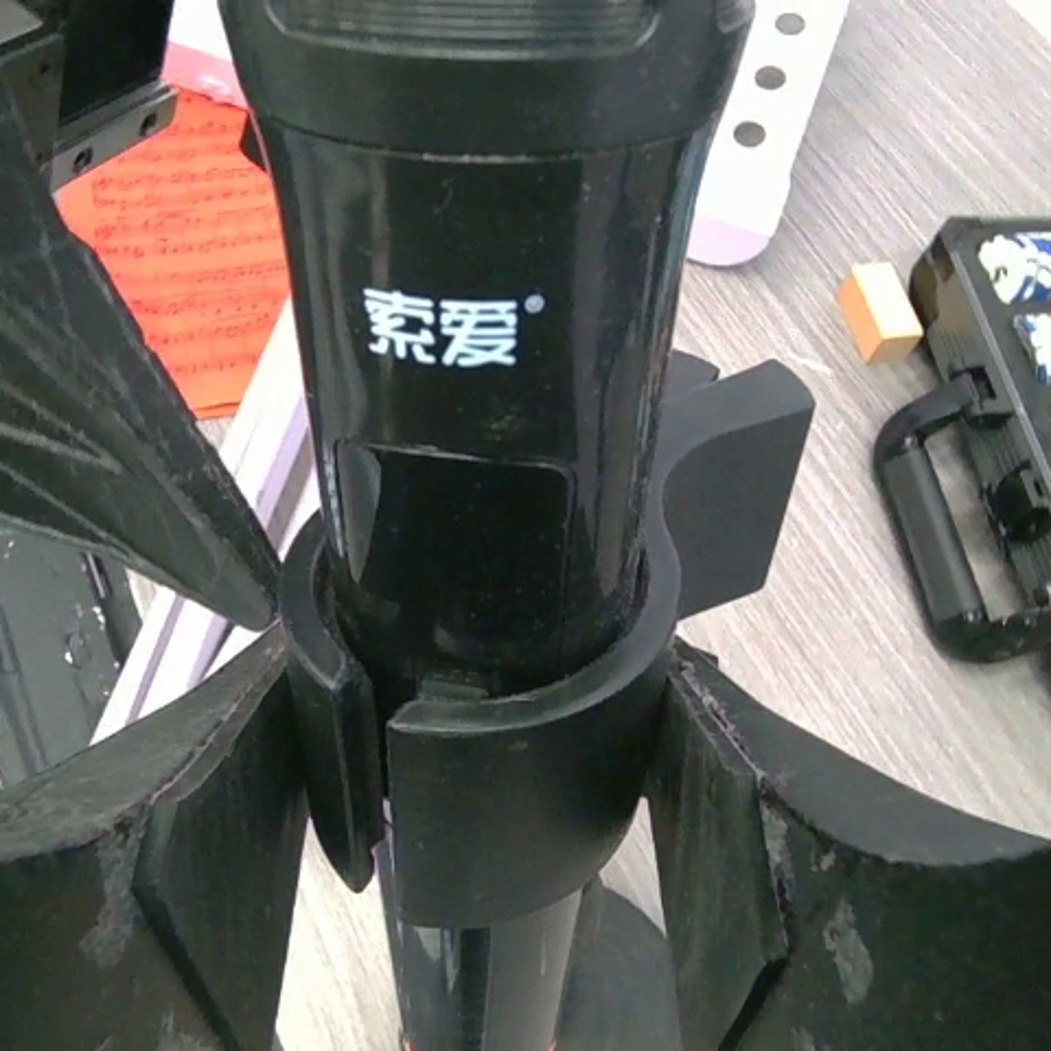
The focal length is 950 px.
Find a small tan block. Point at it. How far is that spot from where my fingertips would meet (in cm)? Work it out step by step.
Where the fingertips would meet: at (480, 635), depth: about 14.9 cm
Small tan block: at (872, 296), depth: about 51.8 cm
Ahead = object depth - fingertip depth = 51.8 - 14.9 = 36.9 cm
Right of the fingertips: about 20.8 cm
Down from the fingertips: about -14.4 cm
Total distance = sqrt(ahead^2 + right^2 + down^2) = sqrt(36.9^2 + 20.8^2 + (-14.4)^2) = 44.7 cm
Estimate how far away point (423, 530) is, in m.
0.097
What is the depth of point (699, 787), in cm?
10.7
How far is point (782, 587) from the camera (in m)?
0.462
